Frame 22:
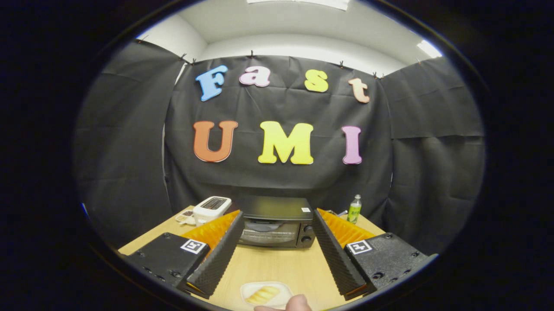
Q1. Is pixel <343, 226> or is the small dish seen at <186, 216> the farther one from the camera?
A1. The small dish seen at <186, 216>.

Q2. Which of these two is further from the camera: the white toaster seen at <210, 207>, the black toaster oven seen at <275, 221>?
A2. The white toaster.

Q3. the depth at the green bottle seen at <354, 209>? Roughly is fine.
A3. 23 inches.

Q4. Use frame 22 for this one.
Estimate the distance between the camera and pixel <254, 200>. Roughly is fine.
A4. 22 inches.

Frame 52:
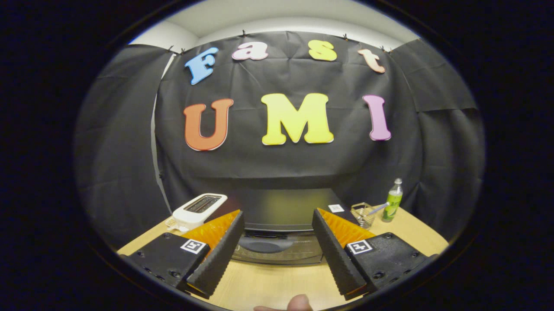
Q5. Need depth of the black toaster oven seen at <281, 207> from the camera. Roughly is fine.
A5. 12 inches.

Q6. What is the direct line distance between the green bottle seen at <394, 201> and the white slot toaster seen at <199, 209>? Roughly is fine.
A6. 25 inches.

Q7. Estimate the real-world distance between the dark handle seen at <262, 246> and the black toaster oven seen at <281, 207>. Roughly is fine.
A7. 5 inches.

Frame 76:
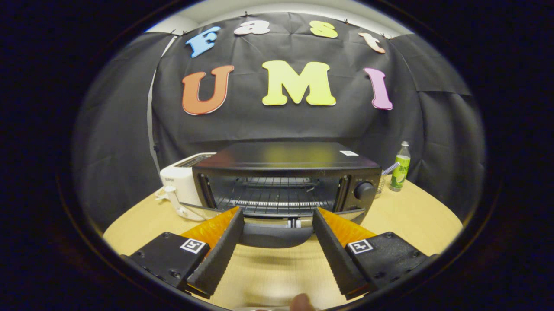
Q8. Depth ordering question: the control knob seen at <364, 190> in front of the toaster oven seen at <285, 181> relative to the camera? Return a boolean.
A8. True

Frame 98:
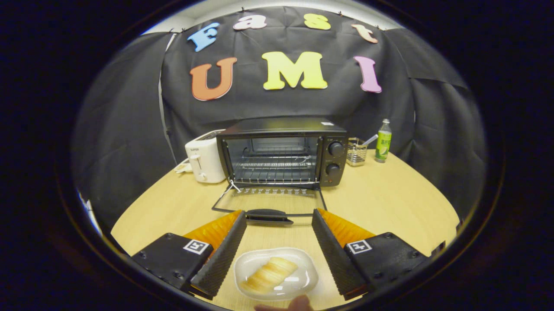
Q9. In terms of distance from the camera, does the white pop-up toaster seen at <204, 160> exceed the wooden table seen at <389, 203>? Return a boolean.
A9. True

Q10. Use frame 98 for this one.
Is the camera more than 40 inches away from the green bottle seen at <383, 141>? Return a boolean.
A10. False

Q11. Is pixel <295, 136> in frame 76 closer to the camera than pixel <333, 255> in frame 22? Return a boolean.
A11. False

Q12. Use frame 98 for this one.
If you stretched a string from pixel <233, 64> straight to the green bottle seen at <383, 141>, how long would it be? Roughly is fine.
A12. 34 inches.

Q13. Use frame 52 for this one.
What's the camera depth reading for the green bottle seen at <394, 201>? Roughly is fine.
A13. 14 inches.

